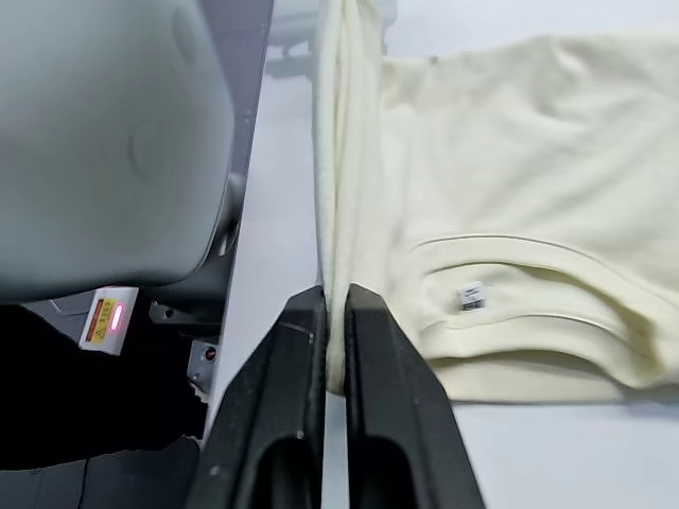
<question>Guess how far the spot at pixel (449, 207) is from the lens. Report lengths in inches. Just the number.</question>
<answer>6.8</answer>
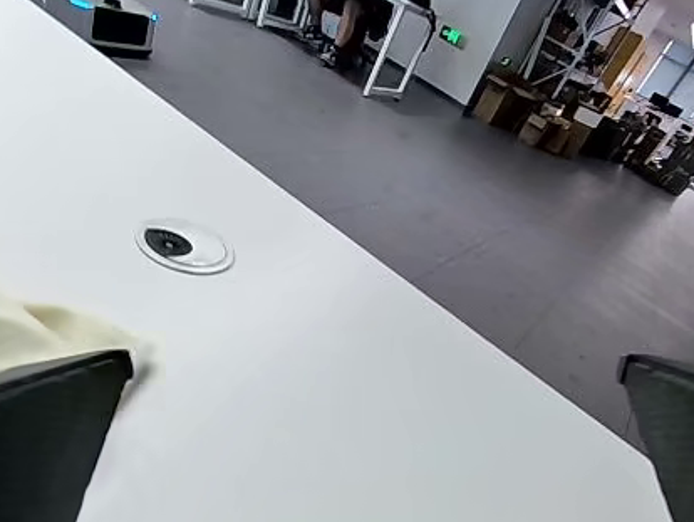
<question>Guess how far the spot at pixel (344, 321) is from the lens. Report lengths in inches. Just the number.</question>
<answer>13.1</answer>
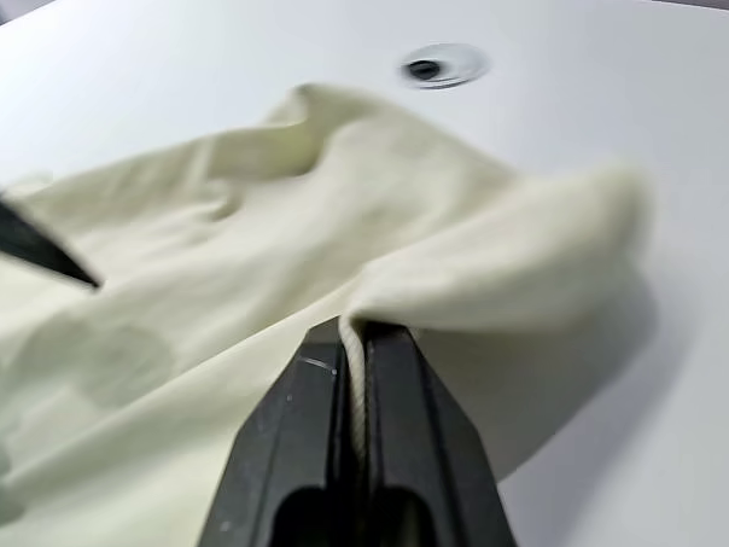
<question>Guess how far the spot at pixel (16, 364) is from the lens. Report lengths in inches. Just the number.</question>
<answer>5.2</answer>
